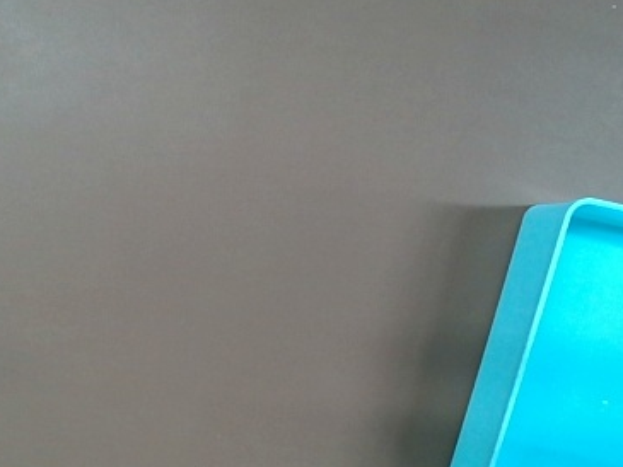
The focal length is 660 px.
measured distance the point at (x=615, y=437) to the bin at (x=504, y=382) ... 17.0cm.
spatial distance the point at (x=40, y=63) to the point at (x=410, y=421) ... 42.9cm.
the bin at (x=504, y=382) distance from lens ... 47.8cm.
